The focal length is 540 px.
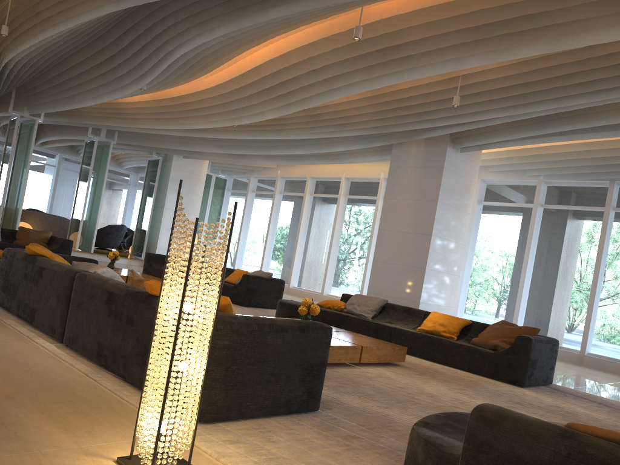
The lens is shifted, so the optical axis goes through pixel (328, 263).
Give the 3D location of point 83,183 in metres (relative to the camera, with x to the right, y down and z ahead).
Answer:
(-6.94, -2.26, 15.23)

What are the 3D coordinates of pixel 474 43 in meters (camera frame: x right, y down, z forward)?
(1.63, -2.46, 5.99)

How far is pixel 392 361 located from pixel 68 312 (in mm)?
3279

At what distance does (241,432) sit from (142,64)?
7.96m

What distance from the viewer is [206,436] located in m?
2.66

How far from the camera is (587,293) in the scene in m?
10.3

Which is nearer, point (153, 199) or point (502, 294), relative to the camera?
point (502, 294)

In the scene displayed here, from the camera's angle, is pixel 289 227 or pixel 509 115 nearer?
pixel 509 115

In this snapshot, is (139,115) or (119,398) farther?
(139,115)

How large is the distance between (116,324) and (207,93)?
8.07m

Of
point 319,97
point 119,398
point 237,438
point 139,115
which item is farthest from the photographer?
point 139,115

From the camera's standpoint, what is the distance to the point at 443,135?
9.85 metres

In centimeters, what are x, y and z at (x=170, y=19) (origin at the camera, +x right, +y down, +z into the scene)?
(-210, -325, 714)

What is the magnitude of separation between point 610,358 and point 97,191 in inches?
535

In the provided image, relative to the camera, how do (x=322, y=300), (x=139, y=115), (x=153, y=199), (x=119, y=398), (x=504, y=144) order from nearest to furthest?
(x=119, y=398) < (x=504, y=144) < (x=139, y=115) < (x=322, y=300) < (x=153, y=199)

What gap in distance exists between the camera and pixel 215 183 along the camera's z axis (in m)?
18.1

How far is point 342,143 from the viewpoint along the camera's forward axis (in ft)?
37.7

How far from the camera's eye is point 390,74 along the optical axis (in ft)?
23.6

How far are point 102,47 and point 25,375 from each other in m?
7.49

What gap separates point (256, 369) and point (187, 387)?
858 millimetres

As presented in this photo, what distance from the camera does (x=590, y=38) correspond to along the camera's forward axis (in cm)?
517

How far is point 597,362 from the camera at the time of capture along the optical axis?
9854mm

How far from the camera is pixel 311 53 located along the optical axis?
24.7ft
